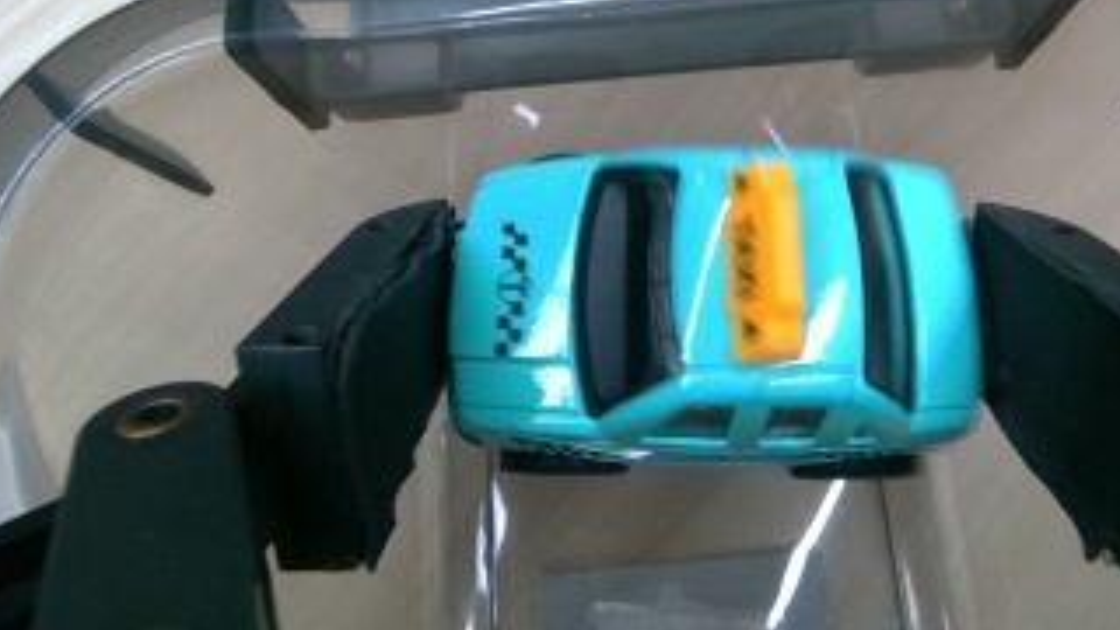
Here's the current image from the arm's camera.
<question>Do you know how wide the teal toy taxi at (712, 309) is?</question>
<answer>roughly 3.6 cm</answer>
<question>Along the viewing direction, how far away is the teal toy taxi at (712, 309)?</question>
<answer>roughly 8.1 cm</answer>
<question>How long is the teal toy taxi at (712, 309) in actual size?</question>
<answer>roughly 6.1 cm</answer>
